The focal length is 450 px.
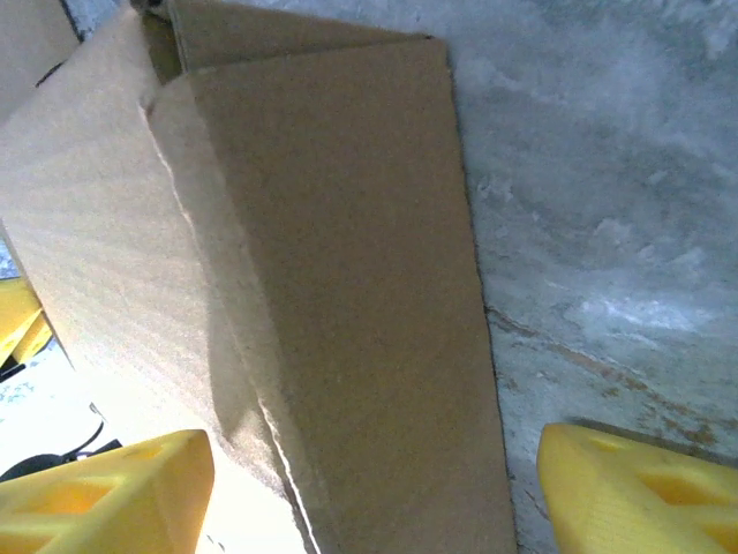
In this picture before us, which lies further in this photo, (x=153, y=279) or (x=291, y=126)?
(x=153, y=279)

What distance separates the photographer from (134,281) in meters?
0.097

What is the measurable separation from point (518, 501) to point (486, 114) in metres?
0.099

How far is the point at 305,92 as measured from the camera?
6.1 centimetres

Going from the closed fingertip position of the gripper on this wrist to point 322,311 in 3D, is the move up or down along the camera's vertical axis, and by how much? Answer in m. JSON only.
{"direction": "up", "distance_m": 0.030}

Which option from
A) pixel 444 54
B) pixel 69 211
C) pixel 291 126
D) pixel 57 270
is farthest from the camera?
pixel 57 270

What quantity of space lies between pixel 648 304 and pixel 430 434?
4.6cm

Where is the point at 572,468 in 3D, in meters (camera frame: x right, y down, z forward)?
(0.036, 0.034, 0.080)

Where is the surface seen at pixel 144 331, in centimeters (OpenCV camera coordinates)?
(-5.5, 1.3, 11.0)

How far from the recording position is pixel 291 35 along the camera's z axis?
0.204ft

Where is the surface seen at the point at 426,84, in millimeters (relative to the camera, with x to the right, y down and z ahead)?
(10, -33, 77)

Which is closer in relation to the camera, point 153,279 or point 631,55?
point 631,55

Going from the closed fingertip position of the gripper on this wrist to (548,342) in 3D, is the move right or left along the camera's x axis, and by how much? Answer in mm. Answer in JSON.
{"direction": "right", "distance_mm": 36}

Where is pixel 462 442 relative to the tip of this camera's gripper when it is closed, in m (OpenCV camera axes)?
(0.019, 0.001, 0.005)

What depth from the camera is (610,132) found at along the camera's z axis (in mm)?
69

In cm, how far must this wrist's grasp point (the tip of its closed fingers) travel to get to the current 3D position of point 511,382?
3.5

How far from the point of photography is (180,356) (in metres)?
0.093

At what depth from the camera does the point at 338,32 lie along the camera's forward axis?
0.222 feet

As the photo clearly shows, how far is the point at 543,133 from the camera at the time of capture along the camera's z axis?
3.00 inches

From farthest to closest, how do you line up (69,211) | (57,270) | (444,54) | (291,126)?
(57,270), (69,211), (444,54), (291,126)

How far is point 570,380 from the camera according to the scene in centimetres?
9.3

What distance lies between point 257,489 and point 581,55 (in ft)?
0.315

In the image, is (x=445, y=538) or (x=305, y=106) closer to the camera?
(x=305, y=106)

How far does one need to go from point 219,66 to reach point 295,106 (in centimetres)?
1.0

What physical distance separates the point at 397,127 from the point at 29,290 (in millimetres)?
275

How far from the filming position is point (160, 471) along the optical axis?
74 millimetres

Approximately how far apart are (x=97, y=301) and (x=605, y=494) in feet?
0.463
